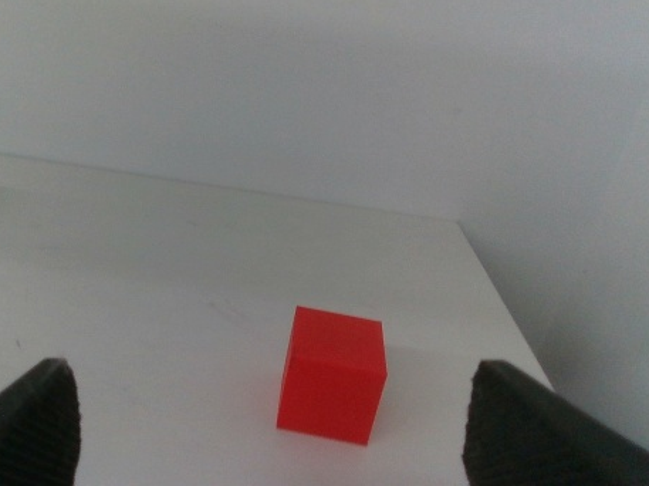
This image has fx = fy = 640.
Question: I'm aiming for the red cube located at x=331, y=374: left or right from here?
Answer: In the photo, the red cube located at x=331, y=374 is found to the right of the gripper.

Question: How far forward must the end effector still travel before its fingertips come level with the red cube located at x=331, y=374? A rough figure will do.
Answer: Depth-wise, along the approach, the red cube located at x=331, y=374 lies in front of the fingers by 0.18 m.

